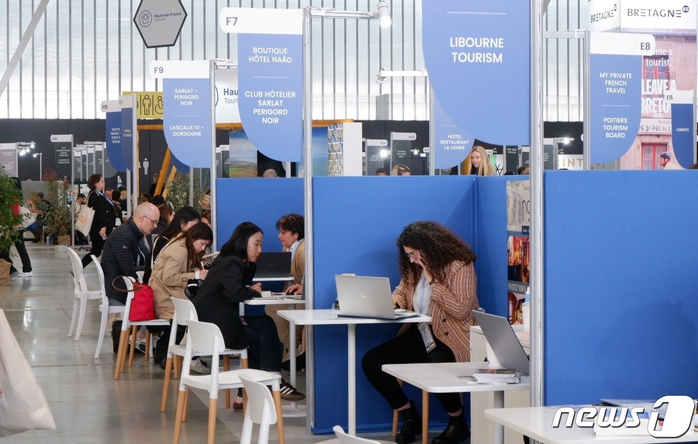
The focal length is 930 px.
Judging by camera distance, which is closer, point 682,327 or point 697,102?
point 682,327

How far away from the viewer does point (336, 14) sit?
539 centimetres

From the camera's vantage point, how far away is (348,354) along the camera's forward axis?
4410 millimetres

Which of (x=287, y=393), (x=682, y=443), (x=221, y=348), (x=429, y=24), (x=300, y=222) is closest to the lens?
(x=682, y=443)

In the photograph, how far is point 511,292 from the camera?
4523 mm

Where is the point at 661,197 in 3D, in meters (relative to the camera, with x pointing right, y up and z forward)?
(1.06, 0.08, 3.14)

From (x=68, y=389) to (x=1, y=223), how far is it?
6043 mm

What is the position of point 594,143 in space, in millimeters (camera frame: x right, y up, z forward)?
(1764, 561, 6688)

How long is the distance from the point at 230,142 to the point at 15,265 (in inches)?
256

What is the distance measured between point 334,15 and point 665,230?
2799mm

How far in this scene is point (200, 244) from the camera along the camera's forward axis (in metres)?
6.24

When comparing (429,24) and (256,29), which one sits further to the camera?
(256,29)

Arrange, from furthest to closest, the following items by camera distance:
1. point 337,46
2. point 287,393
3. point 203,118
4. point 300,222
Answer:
point 337,46 > point 203,118 > point 300,222 > point 287,393

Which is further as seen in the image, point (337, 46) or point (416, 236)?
point (337, 46)

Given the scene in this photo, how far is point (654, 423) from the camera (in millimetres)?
2389

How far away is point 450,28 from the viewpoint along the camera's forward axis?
10.1ft

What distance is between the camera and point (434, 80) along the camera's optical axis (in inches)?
119

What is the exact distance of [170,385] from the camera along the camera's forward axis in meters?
6.12

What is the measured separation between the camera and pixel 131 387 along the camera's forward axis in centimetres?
611

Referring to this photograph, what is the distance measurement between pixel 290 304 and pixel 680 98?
16.0ft

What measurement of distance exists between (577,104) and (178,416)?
850 inches

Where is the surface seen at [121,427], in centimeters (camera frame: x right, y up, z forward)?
(-123, -111, 504)

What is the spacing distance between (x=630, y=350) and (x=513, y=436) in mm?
696
